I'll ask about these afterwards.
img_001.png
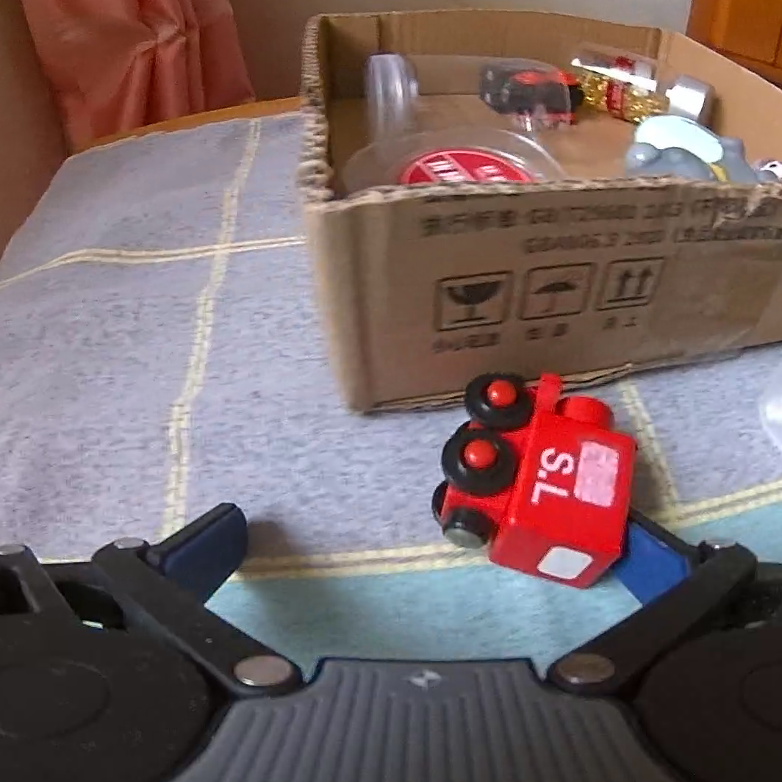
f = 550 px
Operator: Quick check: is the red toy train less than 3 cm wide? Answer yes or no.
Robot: no
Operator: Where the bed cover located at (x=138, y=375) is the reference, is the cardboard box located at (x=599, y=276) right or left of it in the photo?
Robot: right
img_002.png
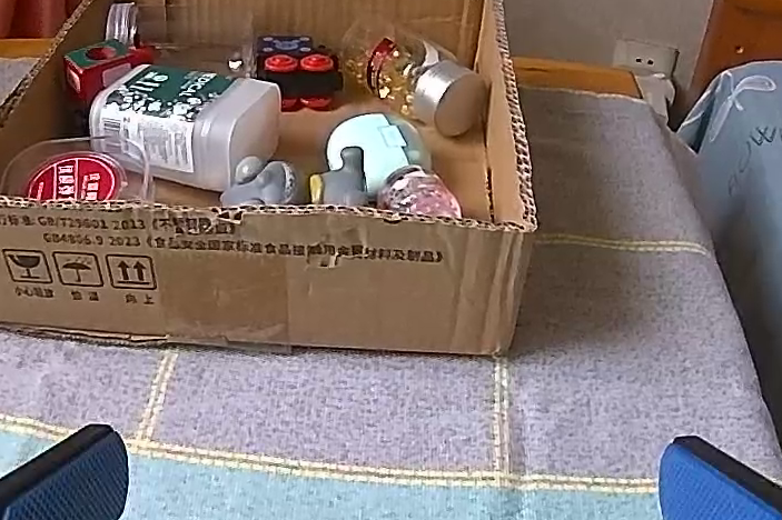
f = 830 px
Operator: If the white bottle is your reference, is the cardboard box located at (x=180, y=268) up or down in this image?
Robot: down
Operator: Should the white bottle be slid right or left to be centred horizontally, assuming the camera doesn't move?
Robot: right
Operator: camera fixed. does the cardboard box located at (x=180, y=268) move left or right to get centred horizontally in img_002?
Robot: right
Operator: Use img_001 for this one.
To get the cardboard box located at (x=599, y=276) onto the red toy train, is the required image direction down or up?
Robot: down
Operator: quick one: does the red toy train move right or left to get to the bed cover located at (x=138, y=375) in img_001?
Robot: left
